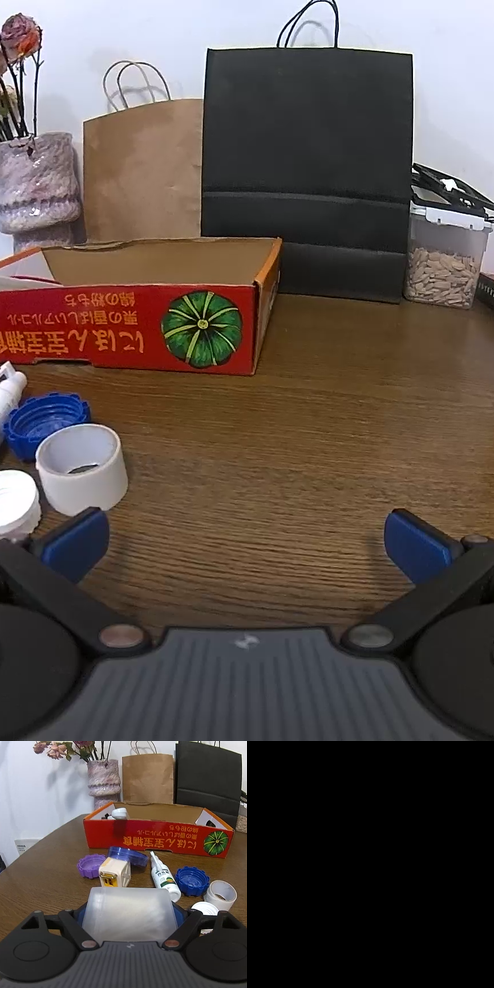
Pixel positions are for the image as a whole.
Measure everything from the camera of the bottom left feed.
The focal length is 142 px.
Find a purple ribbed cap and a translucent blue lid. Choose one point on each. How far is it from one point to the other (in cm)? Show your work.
Purple ribbed cap: at (90, 867), depth: about 22.3 cm
Translucent blue lid: at (132, 857), depth: about 20.4 cm
Offset across the image: about 6.9 cm
Depth offset = 22.3 - 20.4 = 1.9 cm
Straight-line distance = sqrt(offset across the image^2 + depth offset^2) = sqrt(6.9^2 + 1.9^2) = 7.2 cm
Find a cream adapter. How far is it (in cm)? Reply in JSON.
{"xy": [115, 874], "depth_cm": 17.8}
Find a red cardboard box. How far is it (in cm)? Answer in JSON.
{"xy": [158, 839], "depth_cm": 27.6}
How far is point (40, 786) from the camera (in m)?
0.59
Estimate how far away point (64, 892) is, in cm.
20.1
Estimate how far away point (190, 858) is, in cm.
27.3
